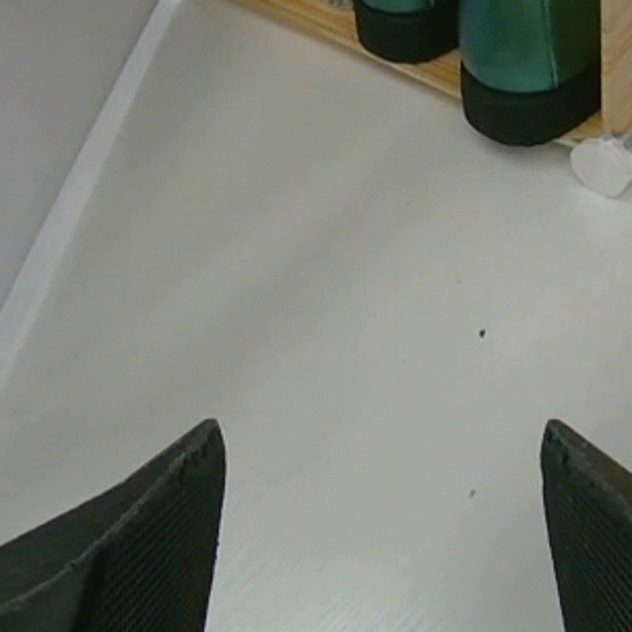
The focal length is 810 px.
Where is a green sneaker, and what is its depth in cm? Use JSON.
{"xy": [529, 17], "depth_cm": 40.7}
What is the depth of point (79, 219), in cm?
53.4
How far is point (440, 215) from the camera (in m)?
0.471
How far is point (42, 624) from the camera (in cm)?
7.1
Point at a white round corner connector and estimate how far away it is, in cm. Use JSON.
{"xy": [604, 162], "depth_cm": 43.7}
